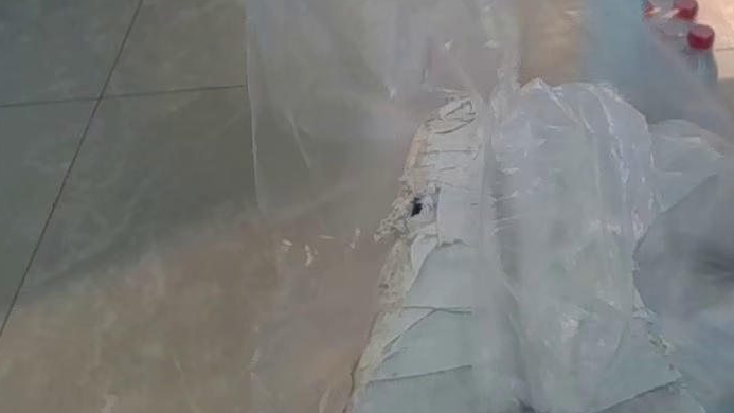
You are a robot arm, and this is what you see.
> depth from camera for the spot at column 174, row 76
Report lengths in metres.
1.234 m
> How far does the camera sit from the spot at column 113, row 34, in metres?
1.340 m
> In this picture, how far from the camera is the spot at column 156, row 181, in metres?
1.070 m
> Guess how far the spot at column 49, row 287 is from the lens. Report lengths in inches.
38.1 in
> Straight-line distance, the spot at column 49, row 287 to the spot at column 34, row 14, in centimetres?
71.8 cm
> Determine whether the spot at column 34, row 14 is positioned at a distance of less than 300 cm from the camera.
yes
